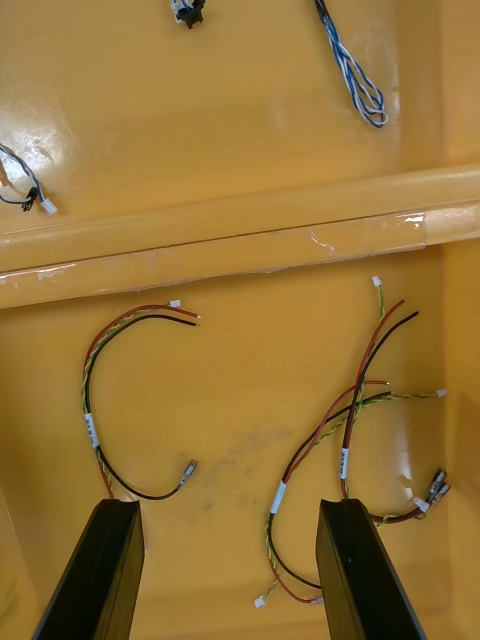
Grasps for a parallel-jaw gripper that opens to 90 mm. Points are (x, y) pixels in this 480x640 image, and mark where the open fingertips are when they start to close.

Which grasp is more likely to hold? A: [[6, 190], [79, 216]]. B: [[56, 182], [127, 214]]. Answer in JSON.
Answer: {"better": "A", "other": "misses"}

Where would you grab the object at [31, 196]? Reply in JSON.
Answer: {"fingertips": [[18, 224], [63, 184]]}

